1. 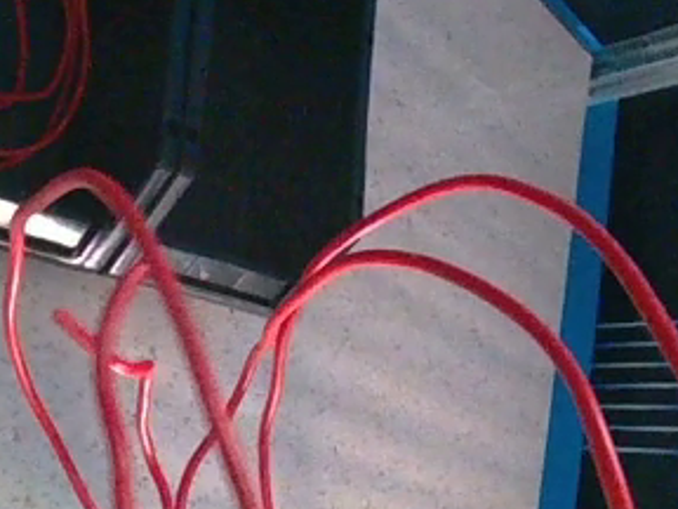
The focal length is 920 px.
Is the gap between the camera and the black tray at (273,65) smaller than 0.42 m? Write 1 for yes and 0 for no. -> 0
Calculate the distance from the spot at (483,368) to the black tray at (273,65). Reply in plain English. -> Looks like 0.286 m.
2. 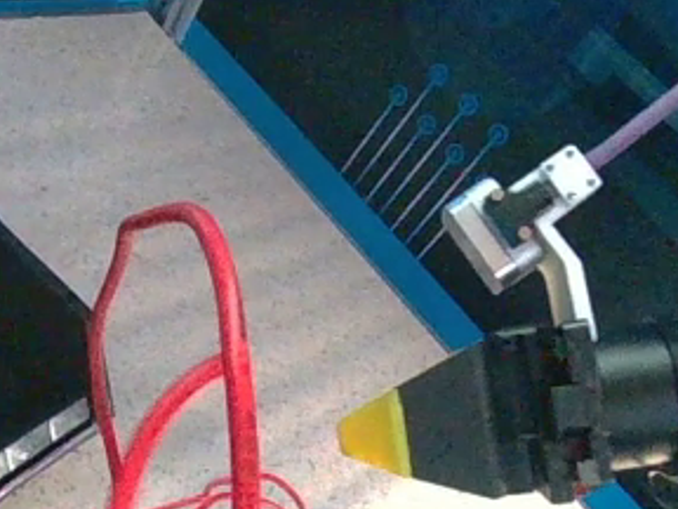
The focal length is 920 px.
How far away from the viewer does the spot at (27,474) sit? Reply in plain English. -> 0.445 m, roughly.
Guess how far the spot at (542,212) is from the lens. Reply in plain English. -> 0.368 m from the camera.
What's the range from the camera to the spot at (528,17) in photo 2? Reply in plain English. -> 0.746 m from the camera.
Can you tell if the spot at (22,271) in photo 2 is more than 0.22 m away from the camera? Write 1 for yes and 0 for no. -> 1
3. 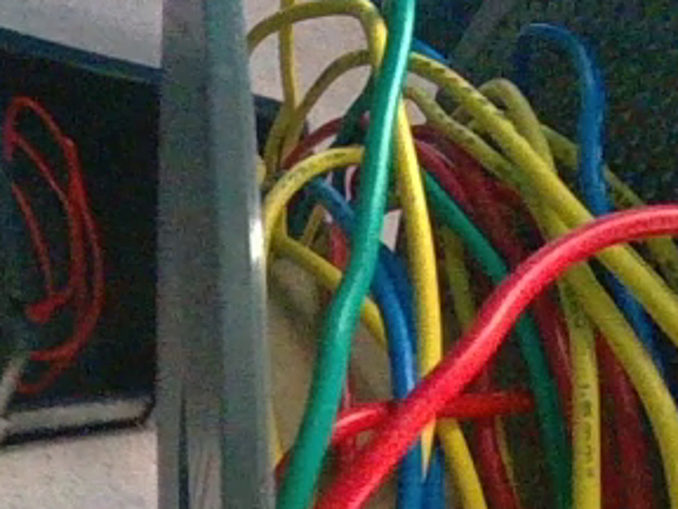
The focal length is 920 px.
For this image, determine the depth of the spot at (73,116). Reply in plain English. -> 0.459 m.
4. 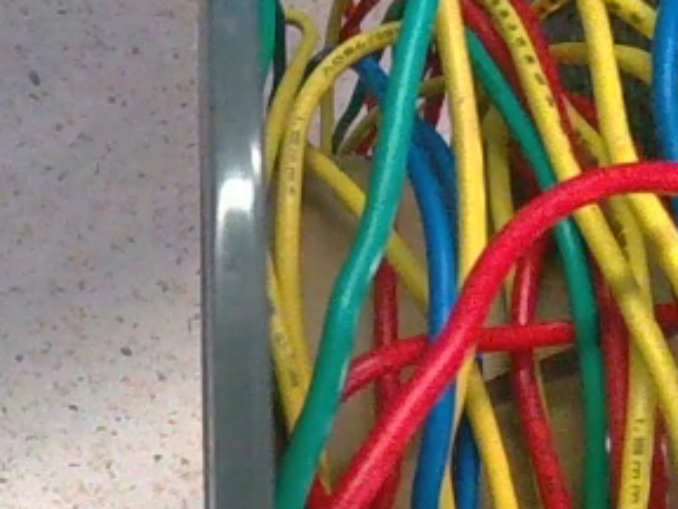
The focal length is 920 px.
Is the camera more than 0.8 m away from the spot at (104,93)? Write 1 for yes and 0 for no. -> 0
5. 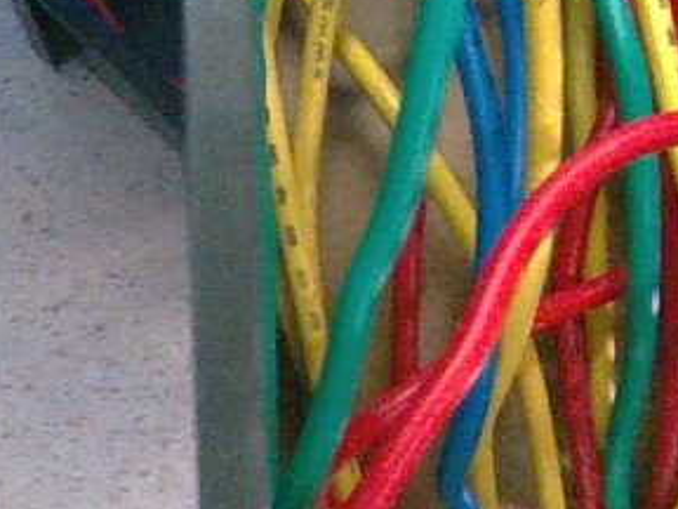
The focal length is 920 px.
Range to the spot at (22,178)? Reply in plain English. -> 0.360 m, roughly.
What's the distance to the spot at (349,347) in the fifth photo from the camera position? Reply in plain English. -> That's 0.090 m.
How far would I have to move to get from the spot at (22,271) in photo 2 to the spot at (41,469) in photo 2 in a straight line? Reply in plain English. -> Close to 0.107 m.
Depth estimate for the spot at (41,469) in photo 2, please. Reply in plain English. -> About 0.455 m.
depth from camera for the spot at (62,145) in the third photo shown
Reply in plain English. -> 0.468 m, roughly.
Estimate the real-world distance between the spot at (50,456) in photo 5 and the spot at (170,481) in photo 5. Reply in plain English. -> Roughly 0.047 m in a straight line.
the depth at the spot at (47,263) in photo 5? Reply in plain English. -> Depth: 0.352 m.
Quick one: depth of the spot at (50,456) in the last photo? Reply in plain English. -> The depth is 0.333 m.
